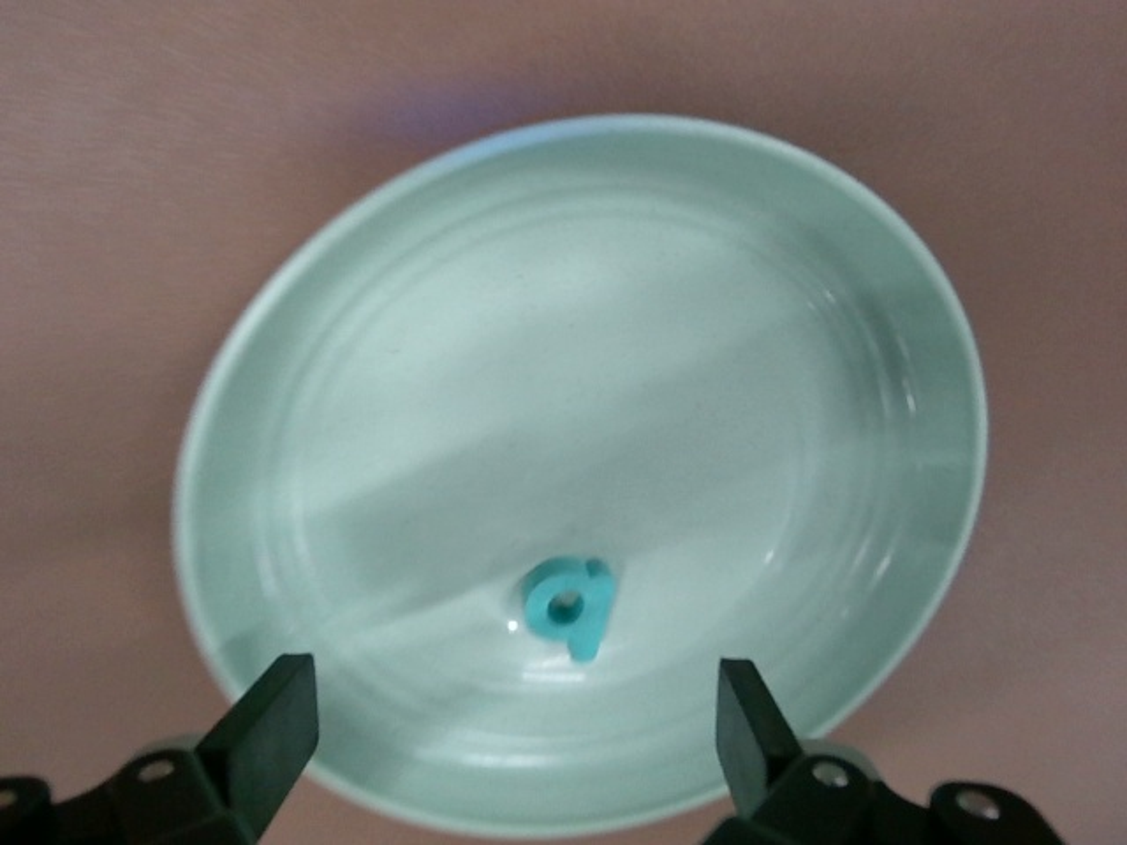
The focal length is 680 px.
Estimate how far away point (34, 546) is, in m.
0.17
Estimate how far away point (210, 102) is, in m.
0.14
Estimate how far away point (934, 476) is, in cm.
18.4
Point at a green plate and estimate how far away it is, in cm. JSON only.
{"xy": [647, 344], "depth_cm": 17.2}
